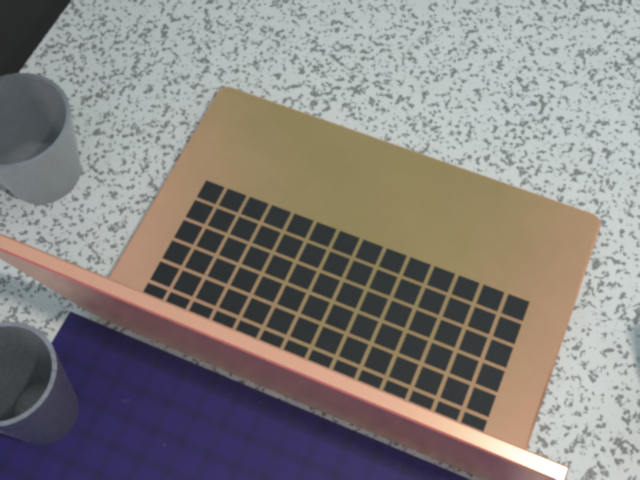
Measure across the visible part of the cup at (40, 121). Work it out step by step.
Physical size ≈ 9.9 cm
Edge pixels: (40, 75), (40, 203)
Size in pixels = 203 - 75 = 128 px
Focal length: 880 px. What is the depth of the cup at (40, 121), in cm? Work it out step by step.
Depth = focal length × physical size / size in pixels = 880 × 9.9 / 128 = 68.1 cm
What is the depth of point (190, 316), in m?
0.427
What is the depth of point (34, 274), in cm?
50.9
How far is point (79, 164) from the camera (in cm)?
69.8
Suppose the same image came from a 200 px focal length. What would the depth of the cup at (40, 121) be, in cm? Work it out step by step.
Depth = focal length × physical size / size in pixels = 200 × 9.9 / 128 = 15.5 cm
